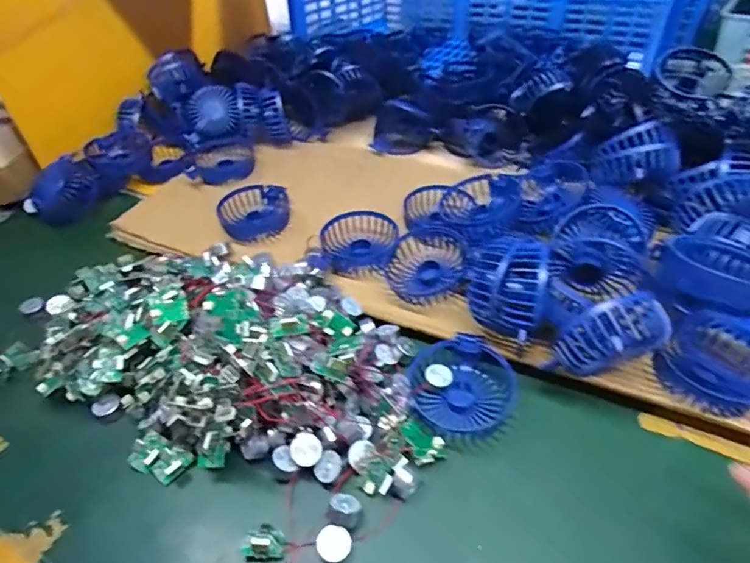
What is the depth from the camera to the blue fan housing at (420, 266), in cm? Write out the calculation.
Opposite edges: (383, 269), (465, 269)
Actual size across the line of sight ≈ 8.6 cm
Size in the image = 465 - 383 = 82 px
Focal length ≈ 480 px
Depth = focal length × actual size / size in the image = 480 × 8.6 / 82 = 50.3 cm
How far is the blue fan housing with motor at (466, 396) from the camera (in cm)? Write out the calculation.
Opposite edges: (410, 386), (517, 386)
Actual size across the line of sight ≈ 9.3 cm
Size in the image = 517 - 410 = 107 px
Depth = focal length × actual size / size in the image = 480 × 9.3 / 107 = 41.7 cm
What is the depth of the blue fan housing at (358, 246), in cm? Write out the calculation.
Opposite edges: (308, 253), (392, 253)
Actual size across the line of sight ≈ 9.7 cm
Size in the image = 392 - 308 = 84 px
Depth = focal length × actual size / size in the image = 480 × 9.7 / 84 = 55.4 cm
